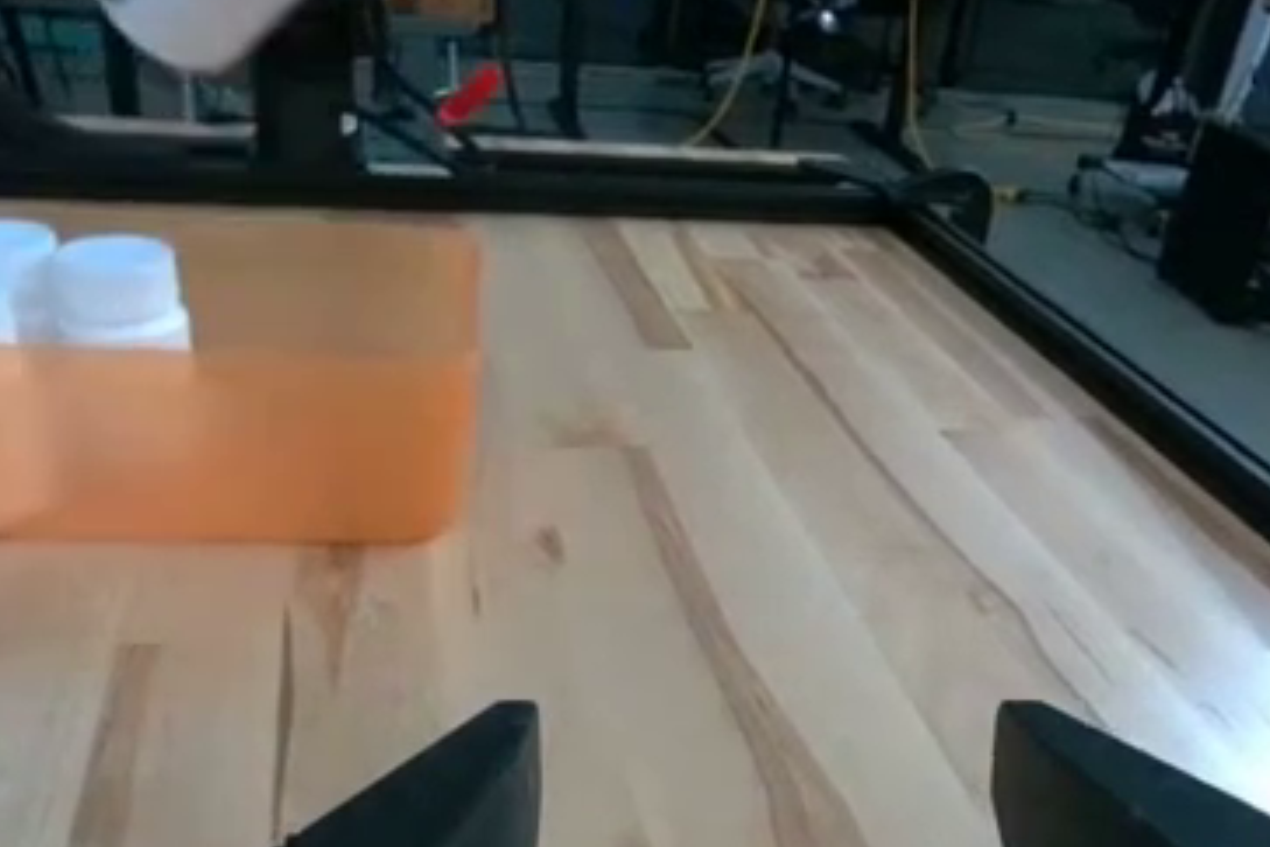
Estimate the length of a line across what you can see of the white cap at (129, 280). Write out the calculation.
Physical size ≈ 3.9 cm
Opposite edges: (54, 280), (176, 280)
Size in the image = 176 - 54 = 122 px
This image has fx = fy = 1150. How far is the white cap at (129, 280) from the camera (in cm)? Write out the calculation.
Depth = focal length × physical size / size in the image = 1150 × 3.9 / 122 = 36.8 cm
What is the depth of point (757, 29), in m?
4.21
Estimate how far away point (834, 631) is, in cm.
36.0
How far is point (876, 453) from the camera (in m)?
0.47
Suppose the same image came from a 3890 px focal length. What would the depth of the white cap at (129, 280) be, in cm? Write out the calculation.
Depth = focal length × physical size / size in the image = 3890 × 3.9 / 122 = 124.4 cm
